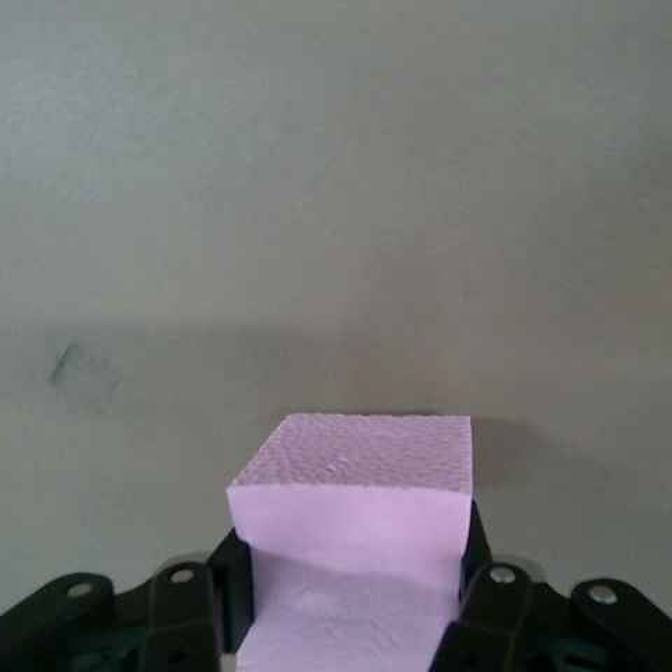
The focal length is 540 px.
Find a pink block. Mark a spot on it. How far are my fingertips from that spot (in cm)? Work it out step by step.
Where the fingertips would meet: at (362, 547), depth: about 16.4 cm
Pink block: at (350, 504), depth: about 12.5 cm
Forward = object depth - fingertip depth = 12.5 - 16.4 = -3.9 cm
Right of the fingertips: about 0.0 cm
Down from the fingertips: about -2.5 cm
Straight-line distance = sqrt(forward^2 + right^2 + down^2) = sqrt((-3.9)^2 + 0.0^2 + (-2.5)^2) = 4.6 cm
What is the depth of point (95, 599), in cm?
10.4
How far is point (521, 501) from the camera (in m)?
0.201
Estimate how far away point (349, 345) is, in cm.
19.8
